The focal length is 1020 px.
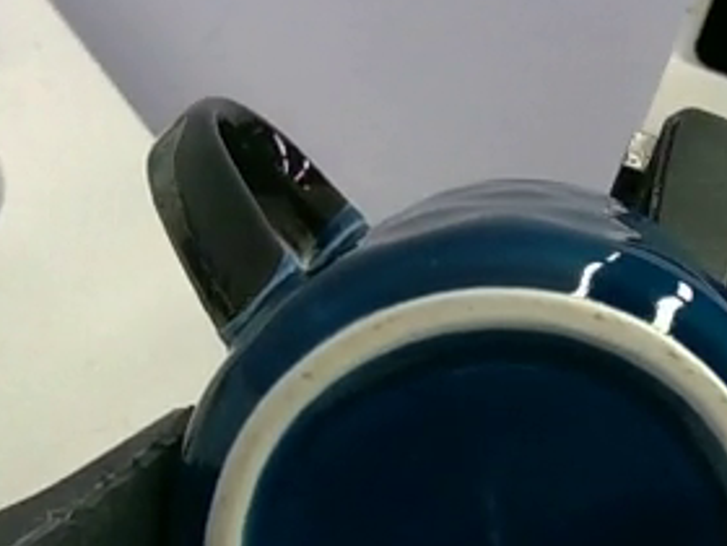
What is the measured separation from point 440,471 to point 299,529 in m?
0.018

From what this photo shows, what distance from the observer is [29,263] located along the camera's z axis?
0.585m

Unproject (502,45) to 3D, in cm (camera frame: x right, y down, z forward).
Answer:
(9.8, -15.9, 71.0)

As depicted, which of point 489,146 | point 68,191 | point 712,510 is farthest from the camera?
point 489,146

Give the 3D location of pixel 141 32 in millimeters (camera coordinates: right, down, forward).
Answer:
(-158, -175, 792)

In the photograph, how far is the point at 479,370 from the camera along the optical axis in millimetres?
115

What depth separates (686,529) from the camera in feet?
0.376

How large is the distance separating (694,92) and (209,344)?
468 millimetres

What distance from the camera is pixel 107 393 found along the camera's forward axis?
0.572 m

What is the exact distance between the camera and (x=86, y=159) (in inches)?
26.75

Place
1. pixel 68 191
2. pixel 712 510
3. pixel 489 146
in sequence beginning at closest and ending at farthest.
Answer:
pixel 712 510, pixel 68 191, pixel 489 146

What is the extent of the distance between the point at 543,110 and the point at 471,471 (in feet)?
2.039

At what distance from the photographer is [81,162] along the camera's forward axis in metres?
0.673

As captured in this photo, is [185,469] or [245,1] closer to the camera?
[185,469]

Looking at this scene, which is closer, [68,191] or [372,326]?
[372,326]

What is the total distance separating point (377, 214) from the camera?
0.773 metres

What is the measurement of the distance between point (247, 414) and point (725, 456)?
0.182ft

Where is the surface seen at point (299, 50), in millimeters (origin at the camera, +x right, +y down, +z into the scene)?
(-43, -159, 758)

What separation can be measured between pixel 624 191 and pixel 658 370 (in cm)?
11.8

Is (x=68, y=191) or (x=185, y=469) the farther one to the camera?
(x=68, y=191)

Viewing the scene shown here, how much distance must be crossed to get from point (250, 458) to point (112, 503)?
0.015m

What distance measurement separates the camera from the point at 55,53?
72.0 centimetres

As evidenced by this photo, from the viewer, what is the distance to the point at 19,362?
0.537 metres
